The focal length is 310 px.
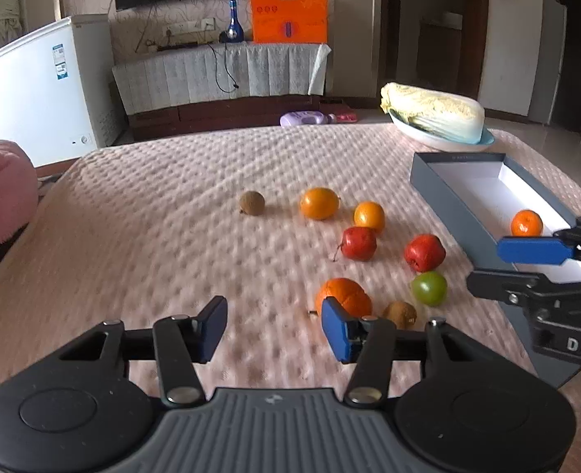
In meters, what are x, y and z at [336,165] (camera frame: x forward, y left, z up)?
(0.399, -0.061, 0.094)

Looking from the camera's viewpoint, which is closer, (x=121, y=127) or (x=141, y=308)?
(x=141, y=308)

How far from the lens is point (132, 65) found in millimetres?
1345

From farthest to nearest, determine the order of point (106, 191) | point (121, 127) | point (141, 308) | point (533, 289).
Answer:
1. point (121, 127)
2. point (106, 191)
3. point (141, 308)
4. point (533, 289)

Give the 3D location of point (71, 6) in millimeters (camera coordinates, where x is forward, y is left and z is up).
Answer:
(1235, 1481, 1583)

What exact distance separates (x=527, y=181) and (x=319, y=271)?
0.330m

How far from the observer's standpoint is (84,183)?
1.238 ft

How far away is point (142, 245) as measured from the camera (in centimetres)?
27.7

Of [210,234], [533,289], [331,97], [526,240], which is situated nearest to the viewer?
[533,289]

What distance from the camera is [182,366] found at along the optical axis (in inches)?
2.79

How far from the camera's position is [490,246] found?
224 mm

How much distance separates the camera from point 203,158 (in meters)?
0.416

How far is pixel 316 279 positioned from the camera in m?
0.249

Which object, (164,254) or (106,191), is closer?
(164,254)

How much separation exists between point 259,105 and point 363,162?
1404mm

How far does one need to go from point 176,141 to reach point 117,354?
0.467 m

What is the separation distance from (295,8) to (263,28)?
0.207 m

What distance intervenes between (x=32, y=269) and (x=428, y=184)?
45.2 cm

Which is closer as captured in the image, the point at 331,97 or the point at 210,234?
the point at 210,234

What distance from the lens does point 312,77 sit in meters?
1.562

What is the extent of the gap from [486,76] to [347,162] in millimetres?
2624

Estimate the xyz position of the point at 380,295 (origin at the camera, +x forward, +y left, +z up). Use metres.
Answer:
(0.237, -0.073, -0.047)

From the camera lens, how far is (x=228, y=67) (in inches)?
57.59
